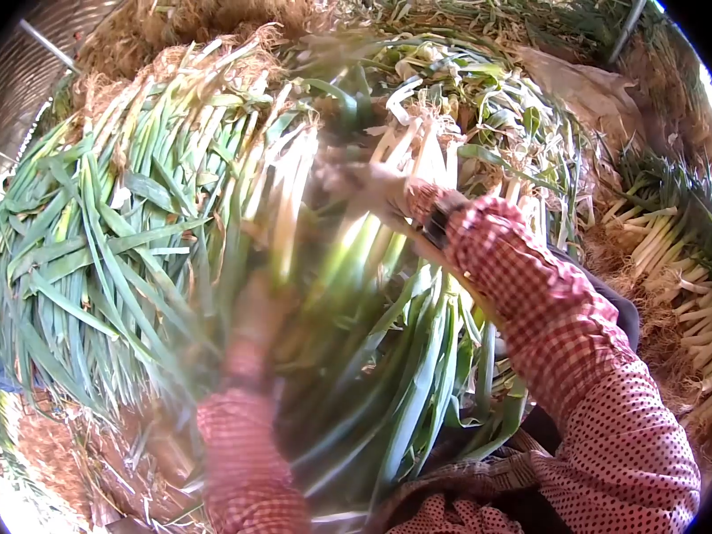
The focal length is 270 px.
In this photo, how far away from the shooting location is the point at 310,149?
0.526 metres

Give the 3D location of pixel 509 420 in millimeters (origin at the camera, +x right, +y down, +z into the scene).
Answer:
(229, 221, 310)

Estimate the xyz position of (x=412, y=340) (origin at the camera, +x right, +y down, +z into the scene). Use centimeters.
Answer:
(7.5, 9.7, 35.0)

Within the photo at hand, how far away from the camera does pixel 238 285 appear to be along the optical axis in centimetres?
43.3

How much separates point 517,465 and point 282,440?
0.318 metres

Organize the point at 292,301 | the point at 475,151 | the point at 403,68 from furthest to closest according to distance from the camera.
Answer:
the point at 403,68 > the point at 475,151 > the point at 292,301

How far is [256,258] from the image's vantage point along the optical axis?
0.488 m

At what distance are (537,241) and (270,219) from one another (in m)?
0.445

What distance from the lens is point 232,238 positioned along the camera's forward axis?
0.447 metres

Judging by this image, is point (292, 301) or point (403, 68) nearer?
point (292, 301)

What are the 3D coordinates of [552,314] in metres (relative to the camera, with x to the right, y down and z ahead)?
(0.170, 0.038, 0.190)

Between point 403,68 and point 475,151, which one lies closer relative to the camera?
point 475,151

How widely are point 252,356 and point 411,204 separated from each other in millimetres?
267

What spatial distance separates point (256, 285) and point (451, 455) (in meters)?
0.402

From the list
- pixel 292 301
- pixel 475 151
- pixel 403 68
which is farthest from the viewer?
pixel 403 68

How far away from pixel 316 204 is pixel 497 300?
52.2 centimetres

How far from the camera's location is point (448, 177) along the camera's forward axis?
45.2 cm

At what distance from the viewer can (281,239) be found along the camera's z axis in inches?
17.14

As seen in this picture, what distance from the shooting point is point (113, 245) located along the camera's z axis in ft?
1.079

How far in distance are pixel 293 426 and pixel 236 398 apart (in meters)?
0.114

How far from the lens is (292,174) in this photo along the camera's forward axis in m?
0.497

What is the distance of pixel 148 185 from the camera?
0.371 metres
